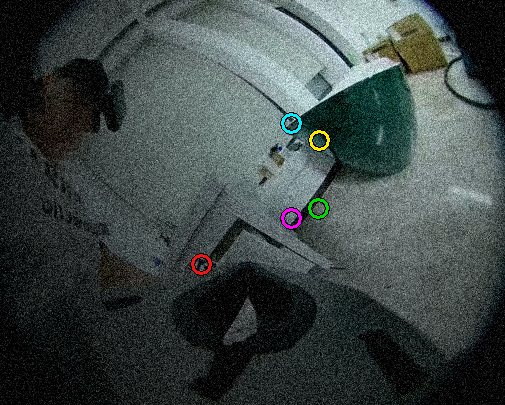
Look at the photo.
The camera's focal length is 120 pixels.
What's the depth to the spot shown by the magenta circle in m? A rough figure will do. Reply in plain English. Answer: 0.93 m, roughly.
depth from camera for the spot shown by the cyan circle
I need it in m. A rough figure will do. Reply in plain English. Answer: That's 0.42 m.
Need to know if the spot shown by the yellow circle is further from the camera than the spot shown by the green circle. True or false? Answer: False.
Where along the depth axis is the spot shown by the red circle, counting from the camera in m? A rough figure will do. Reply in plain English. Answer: Maybe 0.27 m.
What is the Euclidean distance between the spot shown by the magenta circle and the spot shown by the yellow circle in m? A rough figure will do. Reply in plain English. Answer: approx 0.62 m
